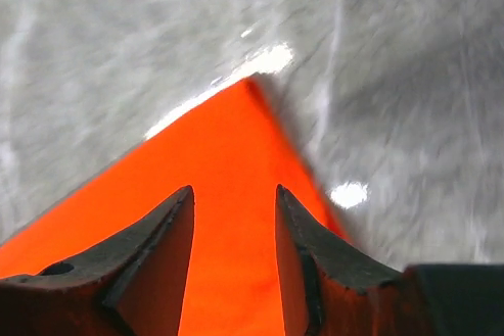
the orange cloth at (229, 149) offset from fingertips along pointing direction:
1.9 in.
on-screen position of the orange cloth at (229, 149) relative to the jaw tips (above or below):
Above.
